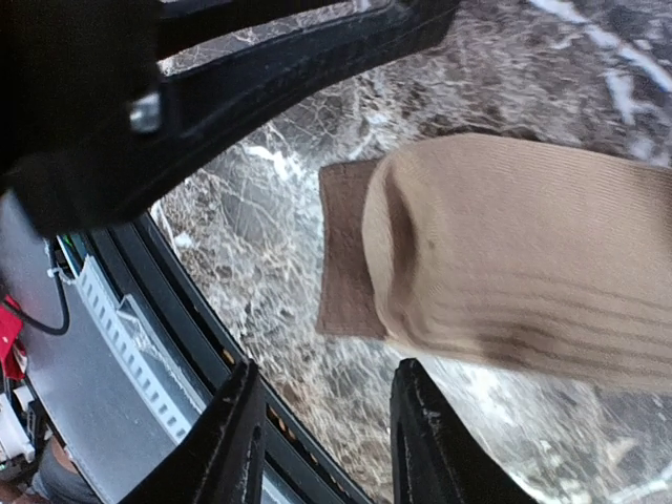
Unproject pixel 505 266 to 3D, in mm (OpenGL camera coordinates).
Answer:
(59, -4, -107)

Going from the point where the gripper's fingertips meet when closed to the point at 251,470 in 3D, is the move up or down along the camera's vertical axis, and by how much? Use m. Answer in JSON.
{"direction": "down", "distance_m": 0.017}

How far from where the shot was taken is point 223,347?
0.189m

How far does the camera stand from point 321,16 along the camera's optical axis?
0.418 ft

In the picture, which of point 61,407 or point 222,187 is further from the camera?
point 61,407

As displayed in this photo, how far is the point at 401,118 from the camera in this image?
4.87 inches

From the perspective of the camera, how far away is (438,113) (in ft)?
0.386

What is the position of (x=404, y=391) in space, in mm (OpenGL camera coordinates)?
(16, -29, -70)

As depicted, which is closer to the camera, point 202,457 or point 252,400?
point 202,457

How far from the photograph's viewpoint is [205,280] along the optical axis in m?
0.183

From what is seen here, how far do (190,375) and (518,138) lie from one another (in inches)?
8.36

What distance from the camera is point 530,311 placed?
4.17 inches

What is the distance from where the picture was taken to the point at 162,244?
0.194m

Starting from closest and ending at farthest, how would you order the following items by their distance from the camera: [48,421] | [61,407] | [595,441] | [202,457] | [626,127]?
[202,457] < [626,127] < [595,441] < [61,407] < [48,421]

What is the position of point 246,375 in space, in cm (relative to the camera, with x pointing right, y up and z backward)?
(-1.6, -2.5, -7.0)

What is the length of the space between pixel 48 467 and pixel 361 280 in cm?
88.4

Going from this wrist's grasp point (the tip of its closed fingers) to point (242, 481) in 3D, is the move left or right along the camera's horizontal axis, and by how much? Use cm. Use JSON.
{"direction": "left", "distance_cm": 1.8}

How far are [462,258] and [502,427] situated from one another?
79 mm

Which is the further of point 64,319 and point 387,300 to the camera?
point 64,319

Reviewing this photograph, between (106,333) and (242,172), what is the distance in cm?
18.7

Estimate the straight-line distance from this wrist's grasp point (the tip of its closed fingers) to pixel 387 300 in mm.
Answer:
53

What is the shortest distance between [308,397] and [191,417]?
0.322 feet

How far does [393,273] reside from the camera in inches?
4.86

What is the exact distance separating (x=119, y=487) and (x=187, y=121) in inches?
19.39

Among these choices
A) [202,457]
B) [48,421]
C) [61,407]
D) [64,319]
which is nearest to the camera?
[202,457]

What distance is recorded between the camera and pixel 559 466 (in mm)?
118

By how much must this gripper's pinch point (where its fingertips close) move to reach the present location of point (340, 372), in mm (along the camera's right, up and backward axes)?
(6, -24, -76)
